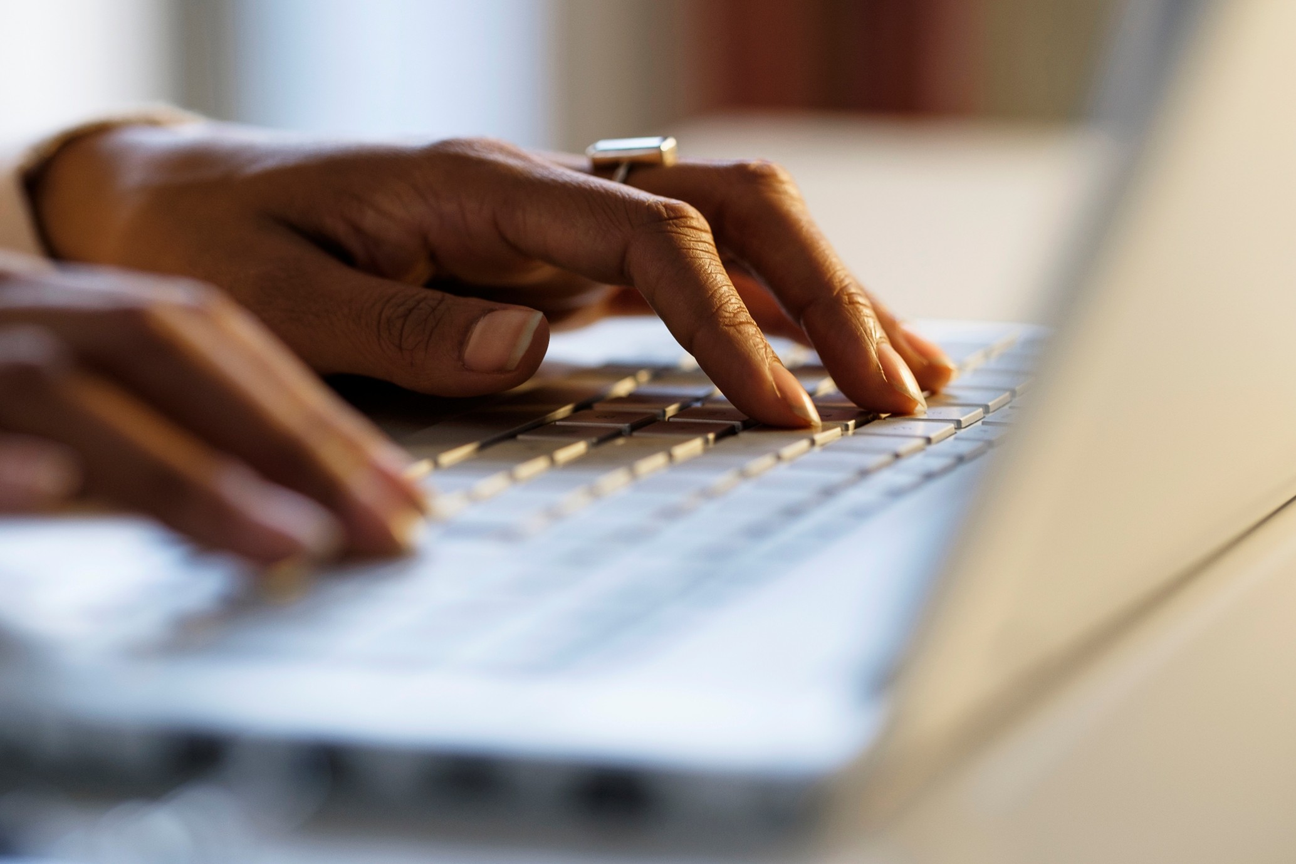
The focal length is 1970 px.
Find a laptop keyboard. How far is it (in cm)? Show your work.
Location: (623, 517)
Endpoints: (209, 646), (1025, 388)
Span in pixels = √((1025 - 209)² + (646 - 388)²) = 856 px
Physical span ≈ 14.5 cm
Depth = focal length × physical span / span in pixels = 1970 × 14.5 / 856 = 33.4 cm
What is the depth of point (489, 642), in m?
0.286
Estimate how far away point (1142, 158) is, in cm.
32.7
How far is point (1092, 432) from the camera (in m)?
0.300
